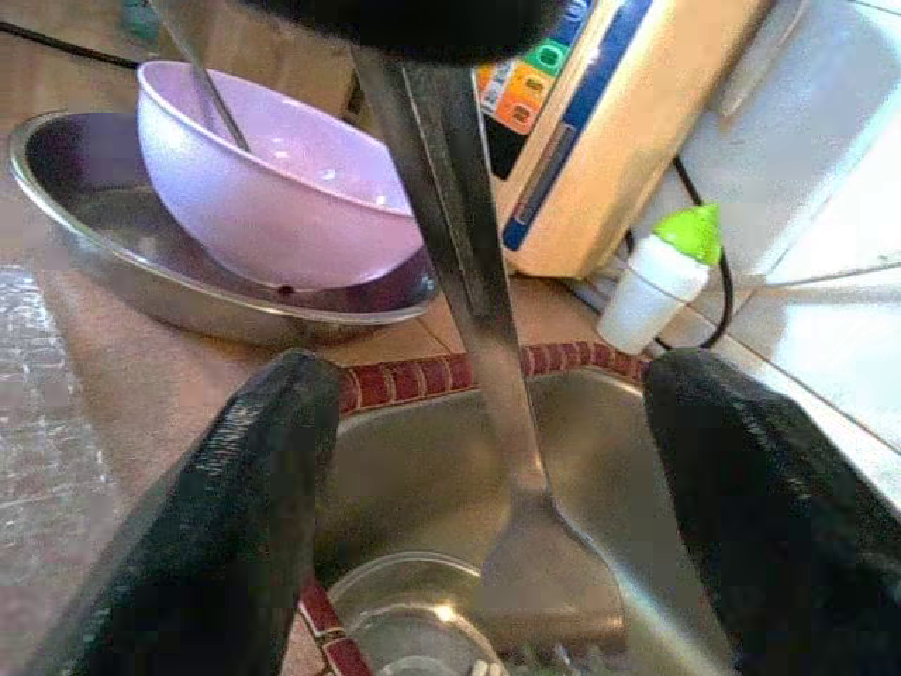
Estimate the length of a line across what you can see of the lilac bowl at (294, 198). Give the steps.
True span ≈ 12.2 cm
Endpoints: (138, 134), (419, 250)
Span in the image = sqrt((419 - 138)^2 + (250 - 134)^2) = 304 px
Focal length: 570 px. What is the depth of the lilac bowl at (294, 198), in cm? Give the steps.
Distance = focal length * true span / span in the image = 570 * 12.2 / 304 = 22.9 cm
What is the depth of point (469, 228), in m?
0.073
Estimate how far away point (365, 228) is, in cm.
22.6
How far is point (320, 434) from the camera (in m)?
0.091
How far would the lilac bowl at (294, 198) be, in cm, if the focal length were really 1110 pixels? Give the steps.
Distance = focal length * true span / span in the image = 1110 * 12.2 / 304 = 44.5 cm
